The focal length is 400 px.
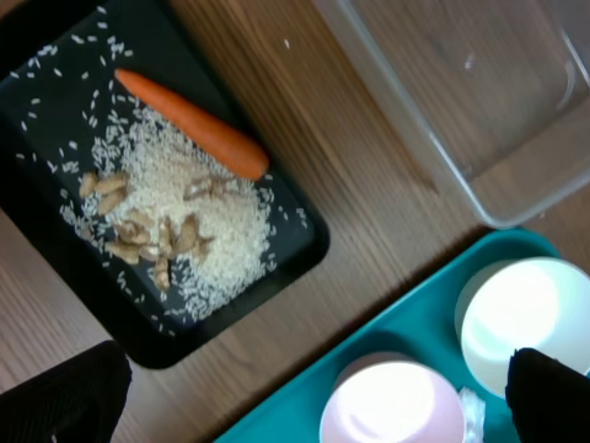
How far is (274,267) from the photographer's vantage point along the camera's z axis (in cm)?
34.7

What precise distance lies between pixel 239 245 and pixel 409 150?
0.541ft

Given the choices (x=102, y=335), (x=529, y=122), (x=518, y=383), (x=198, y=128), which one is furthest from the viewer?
(x=102, y=335)

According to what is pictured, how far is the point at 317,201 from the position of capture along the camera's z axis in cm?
34.1

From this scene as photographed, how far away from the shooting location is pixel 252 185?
33.6 centimetres

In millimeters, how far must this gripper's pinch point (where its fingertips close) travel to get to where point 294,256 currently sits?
250

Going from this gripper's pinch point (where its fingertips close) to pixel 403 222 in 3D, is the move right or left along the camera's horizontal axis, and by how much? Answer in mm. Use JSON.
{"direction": "right", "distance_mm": 90}

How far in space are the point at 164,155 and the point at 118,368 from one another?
10.19 inches

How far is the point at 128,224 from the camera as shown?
1.097 feet

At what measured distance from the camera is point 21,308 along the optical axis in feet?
1.164

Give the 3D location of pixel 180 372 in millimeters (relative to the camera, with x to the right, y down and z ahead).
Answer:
(-103, 135, 363)

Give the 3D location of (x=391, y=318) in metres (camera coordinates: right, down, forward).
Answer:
(0.086, 0.086, 0.351)

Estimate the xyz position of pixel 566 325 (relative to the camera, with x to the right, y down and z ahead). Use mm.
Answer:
(235, 90, 329)

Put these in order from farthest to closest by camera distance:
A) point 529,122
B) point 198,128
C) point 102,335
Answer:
point 102,335 > point 529,122 > point 198,128

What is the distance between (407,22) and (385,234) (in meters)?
0.176

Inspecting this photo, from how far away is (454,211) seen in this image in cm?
34.3

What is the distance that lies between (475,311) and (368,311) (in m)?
0.093

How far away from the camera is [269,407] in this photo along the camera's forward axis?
1.187ft

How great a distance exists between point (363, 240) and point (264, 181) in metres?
0.099

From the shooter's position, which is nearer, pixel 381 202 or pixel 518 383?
pixel 518 383

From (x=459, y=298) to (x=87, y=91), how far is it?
1.161 feet

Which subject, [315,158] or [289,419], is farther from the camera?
[289,419]

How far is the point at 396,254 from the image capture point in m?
0.348

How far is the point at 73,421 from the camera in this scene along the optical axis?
0.079 metres

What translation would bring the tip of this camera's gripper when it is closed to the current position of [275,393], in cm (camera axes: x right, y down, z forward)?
(-2.1, 11.6, 25.4)

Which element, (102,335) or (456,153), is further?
(102,335)

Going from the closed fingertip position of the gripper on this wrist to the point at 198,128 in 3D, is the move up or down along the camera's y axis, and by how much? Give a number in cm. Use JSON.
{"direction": "up", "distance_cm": 10.4}
